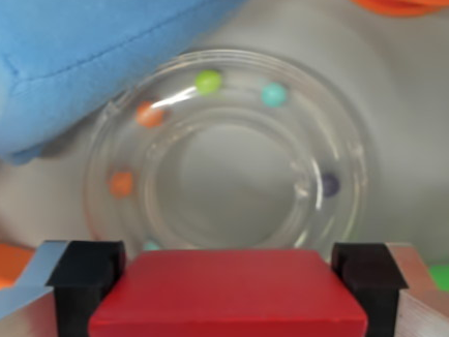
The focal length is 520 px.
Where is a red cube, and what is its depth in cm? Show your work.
Pixel: (183, 308)
Edges: (99, 308), (360, 308)
Size in the image = 360 − 99 = 261 px
Actual size ≈ 4.6 cm
Distance = focal length × actual size ÷ size in the image = 520 × 4.6 ÷ 261 = 9.2 cm
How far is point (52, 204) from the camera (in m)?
0.165
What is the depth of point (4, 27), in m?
0.102
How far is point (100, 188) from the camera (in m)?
0.164
